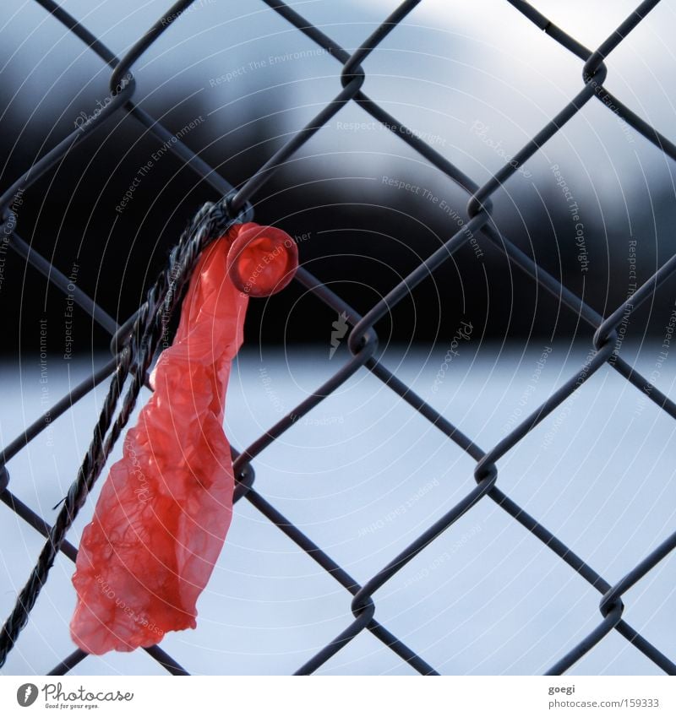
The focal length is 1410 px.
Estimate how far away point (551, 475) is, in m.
0.476
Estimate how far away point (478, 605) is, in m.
0.490
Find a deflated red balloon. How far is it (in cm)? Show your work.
Position in the image: (175, 459)
Endpoints: (114, 649), (253, 226)
Size in pixels = √((253 - 114)² + (649 - 226)²) = 445 px
Real size ≈ 13.5 cm
Distance from the camera = focal length · real size / size in pixels = 1410 · 13.5 / 445 = 42.8 cm
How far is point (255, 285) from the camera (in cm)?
42.4
